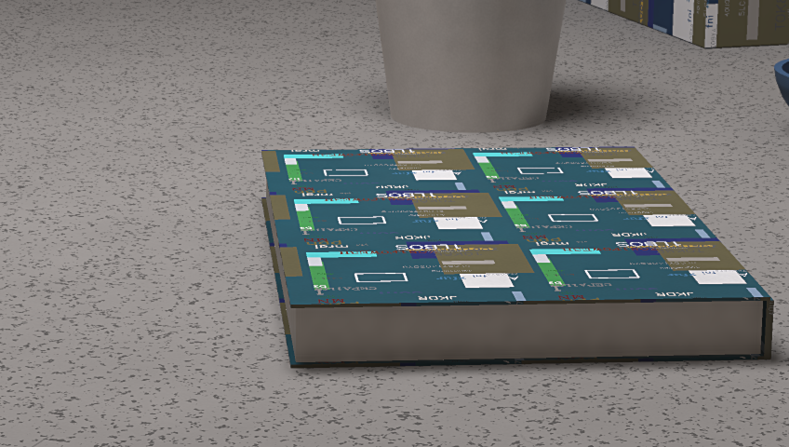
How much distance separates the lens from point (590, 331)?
25.08 inches

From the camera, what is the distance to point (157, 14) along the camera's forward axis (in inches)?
47.27

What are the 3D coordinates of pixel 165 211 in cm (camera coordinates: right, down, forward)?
(-7.7, -0.4, 79.6)

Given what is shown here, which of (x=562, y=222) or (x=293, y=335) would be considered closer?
(x=293, y=335)

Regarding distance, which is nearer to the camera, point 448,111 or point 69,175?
point 69,175

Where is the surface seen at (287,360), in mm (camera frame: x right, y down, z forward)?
(-29, 37, 636)

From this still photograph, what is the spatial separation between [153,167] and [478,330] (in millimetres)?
258

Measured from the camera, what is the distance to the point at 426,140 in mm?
913

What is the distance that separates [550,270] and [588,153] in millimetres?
155

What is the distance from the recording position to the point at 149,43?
1.117 metres

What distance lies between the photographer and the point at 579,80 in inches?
40.83

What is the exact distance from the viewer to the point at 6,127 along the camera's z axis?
3.043 feet

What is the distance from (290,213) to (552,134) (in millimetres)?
226

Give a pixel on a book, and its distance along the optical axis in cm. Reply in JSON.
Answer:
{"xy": [500, 261], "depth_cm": 67.0}

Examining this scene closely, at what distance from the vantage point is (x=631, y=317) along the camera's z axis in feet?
2.091

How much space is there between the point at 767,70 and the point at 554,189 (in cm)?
33.6

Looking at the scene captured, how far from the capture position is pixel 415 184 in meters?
0.761

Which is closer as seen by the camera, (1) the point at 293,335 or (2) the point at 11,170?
(1) the point at 293,335
